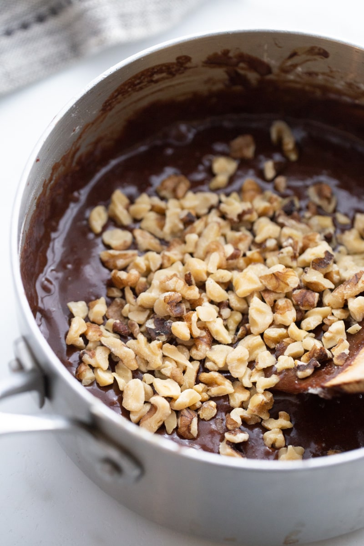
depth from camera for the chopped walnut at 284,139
Roughly 0.414 m
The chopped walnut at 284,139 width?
Roughly 0.009 m
